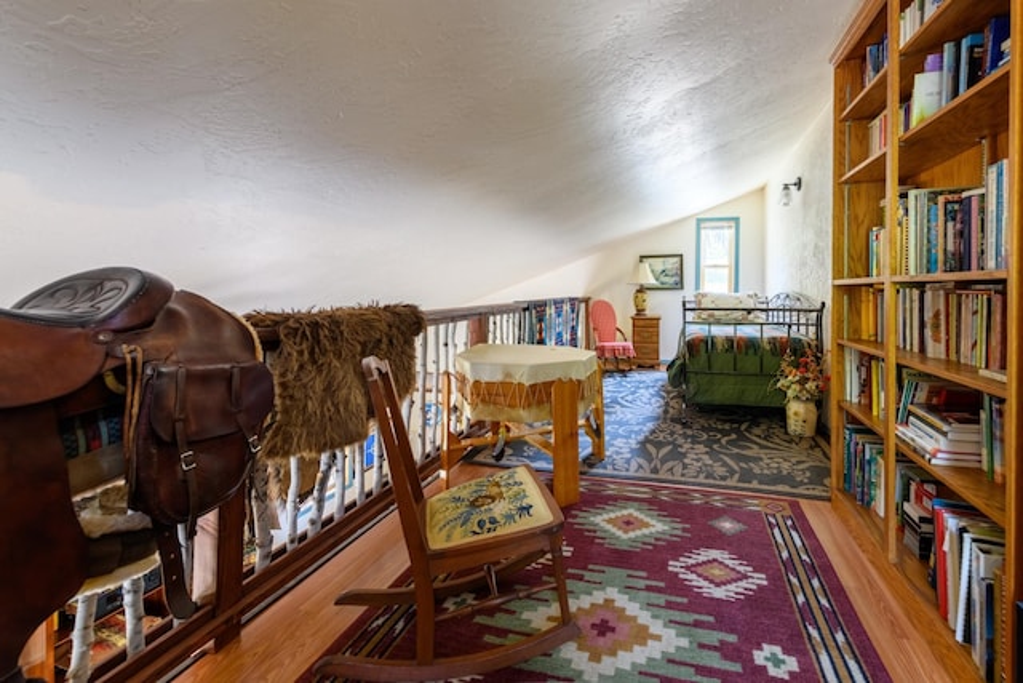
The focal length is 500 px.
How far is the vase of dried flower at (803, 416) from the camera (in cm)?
351.6
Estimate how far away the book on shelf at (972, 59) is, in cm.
148.0
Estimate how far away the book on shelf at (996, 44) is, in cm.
137.1
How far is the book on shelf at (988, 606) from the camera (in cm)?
130.0
